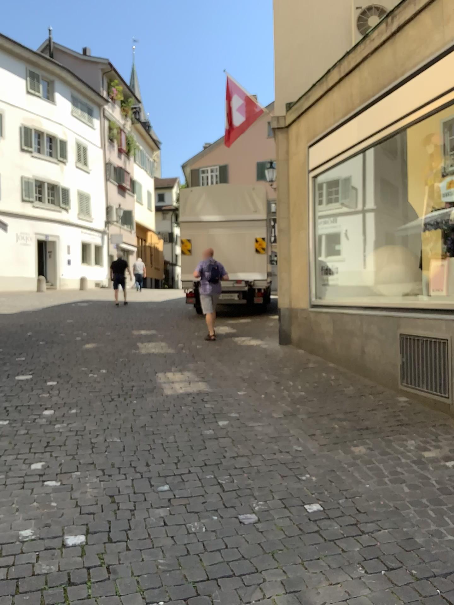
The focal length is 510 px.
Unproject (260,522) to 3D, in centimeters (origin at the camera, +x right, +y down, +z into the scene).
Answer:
(18, 123, 281)

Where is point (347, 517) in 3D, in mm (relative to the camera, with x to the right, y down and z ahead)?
(676, 1226, 2871)

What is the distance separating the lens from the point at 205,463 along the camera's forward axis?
3594 mm

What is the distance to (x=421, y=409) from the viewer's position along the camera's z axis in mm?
4781

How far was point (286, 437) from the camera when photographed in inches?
162

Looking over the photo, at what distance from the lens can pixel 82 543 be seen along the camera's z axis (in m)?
2.54

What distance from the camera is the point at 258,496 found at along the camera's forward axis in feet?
10.2

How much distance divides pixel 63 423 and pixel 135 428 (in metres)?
0.63

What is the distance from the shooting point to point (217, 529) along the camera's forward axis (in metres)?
2.73

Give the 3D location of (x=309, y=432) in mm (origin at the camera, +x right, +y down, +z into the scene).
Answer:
(679, 1095, 4219)

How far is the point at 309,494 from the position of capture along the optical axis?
316cm

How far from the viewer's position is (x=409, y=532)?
2730 mm

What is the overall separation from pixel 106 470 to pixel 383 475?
6.14 feet

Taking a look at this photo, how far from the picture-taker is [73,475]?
11.0ft
